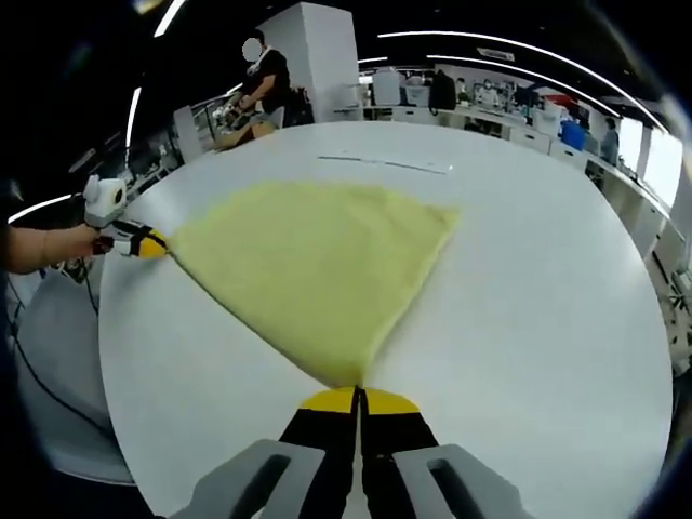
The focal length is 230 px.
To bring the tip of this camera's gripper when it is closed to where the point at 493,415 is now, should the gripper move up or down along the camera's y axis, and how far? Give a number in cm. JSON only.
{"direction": "down", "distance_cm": 2.4}

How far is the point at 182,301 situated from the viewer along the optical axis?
19.1 cm

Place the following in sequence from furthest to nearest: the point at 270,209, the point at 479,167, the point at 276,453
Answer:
1. the point at 479,167
2. the point at 270,209
3. the point at 276,453

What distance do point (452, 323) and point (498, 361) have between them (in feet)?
0.14

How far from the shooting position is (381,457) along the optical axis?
2.24 inches

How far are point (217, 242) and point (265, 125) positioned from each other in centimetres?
119.8

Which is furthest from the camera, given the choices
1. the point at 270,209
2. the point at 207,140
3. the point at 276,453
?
the point at 207,140

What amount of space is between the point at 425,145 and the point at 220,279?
0.54 metres

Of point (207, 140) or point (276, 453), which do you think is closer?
point (276, 453)

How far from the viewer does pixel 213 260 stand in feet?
0.75

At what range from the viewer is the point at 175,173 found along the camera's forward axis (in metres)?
0.95

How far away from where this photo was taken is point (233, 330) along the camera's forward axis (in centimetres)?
16.2

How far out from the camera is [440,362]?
0.428 ft

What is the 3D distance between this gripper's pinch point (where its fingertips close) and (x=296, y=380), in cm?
4.9

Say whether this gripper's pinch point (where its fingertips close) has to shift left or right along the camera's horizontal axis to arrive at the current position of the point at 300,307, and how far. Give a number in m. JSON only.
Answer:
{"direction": "left", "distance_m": 0.053}

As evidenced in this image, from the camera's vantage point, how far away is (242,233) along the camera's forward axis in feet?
0.85

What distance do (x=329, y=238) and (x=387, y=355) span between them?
0.430 ft

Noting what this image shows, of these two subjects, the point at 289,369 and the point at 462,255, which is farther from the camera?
the point at 462,255

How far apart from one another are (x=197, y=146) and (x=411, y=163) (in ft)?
18.74

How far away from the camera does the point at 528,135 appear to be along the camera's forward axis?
4.085ft

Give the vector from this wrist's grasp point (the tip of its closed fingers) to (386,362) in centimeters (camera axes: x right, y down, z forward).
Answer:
(0.8, -0.5, 0.8)

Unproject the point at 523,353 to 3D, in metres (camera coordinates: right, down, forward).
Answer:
(0.117, 0.050, 0.123)

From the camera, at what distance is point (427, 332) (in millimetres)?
147

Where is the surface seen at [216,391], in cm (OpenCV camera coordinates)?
(-9.7, 7.7, 12.6)

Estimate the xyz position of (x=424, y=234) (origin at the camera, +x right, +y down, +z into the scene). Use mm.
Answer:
(67, -46, 213)

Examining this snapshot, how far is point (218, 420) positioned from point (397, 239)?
0.21 m
